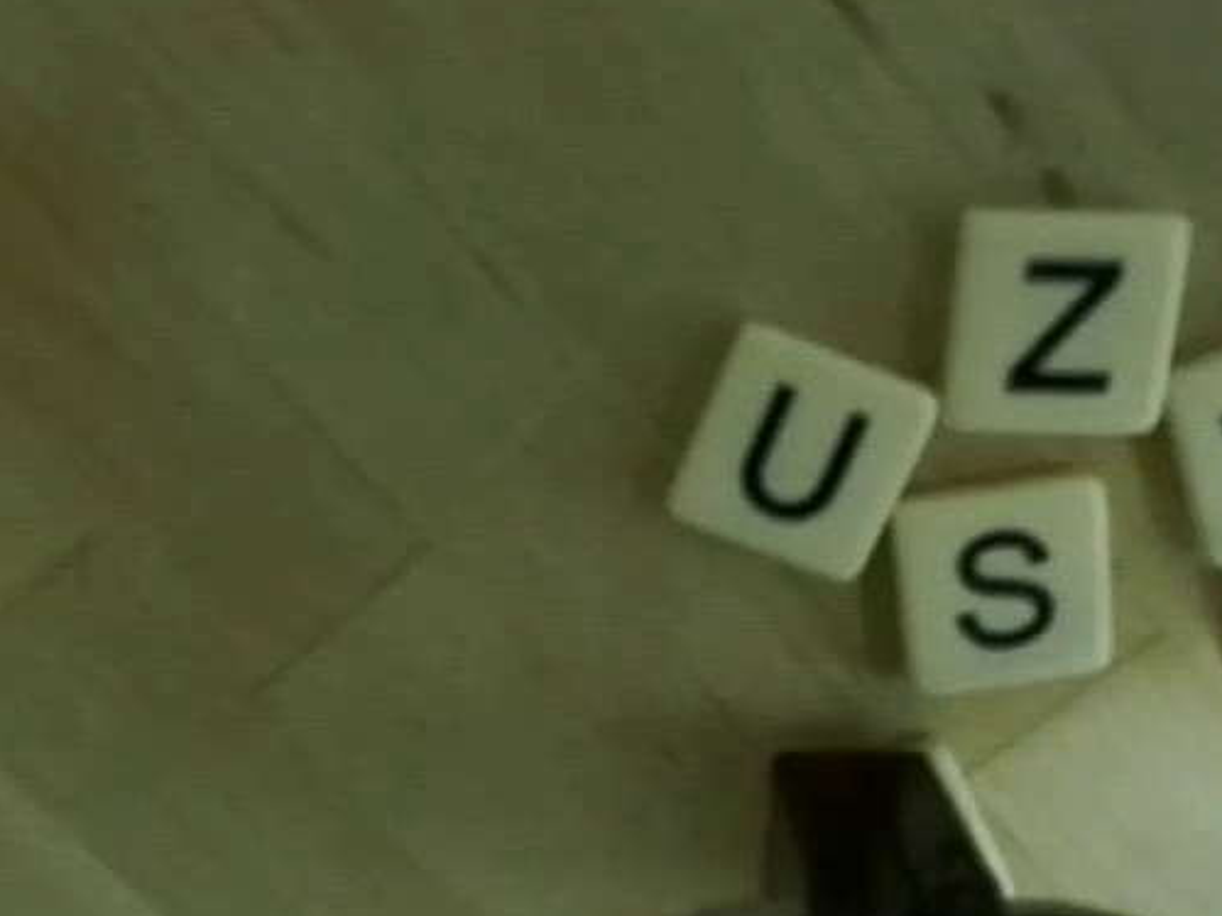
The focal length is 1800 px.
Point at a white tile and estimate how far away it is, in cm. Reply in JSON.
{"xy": [814, 427], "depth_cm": 15.7}
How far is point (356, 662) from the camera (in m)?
0.171
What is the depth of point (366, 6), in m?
0.148
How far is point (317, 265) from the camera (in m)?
0.156
